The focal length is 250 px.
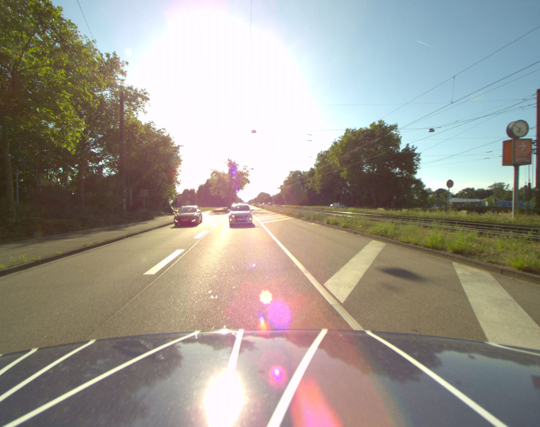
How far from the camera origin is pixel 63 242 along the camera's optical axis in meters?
9.93

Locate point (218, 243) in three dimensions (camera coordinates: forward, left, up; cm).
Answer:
(1012, 220, -125)

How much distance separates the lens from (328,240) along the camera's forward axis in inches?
385

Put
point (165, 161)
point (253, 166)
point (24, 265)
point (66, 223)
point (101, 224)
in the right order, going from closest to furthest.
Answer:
point (24, 265)
point (66, 223)
point (101, 224)
point (165, 161)
point (253, 166)

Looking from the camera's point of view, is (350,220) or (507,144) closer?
(350,220)

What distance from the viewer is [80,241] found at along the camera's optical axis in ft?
33.2

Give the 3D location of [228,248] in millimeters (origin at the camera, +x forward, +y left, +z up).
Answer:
(9163, 1597, -1295)

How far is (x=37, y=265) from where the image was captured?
247 inches

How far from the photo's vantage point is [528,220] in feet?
44.3

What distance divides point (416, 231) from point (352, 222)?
341cm

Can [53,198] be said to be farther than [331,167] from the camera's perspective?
No

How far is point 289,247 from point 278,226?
6425mm

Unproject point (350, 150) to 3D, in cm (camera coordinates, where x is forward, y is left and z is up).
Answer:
(5539, -1697, 1372)

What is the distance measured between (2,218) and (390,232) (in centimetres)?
1596

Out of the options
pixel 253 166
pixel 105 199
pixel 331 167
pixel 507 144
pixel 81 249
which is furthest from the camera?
pixel 331 167

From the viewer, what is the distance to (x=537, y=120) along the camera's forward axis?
85.3ft

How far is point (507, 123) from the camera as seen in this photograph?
47.6ft

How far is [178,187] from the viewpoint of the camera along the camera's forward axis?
48584mm

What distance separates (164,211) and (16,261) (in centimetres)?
4147

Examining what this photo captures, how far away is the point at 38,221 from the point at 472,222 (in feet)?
74.4

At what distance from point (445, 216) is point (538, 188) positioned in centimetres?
1584

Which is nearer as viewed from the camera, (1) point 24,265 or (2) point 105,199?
(1) point 24,265

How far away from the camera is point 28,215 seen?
12170 mm
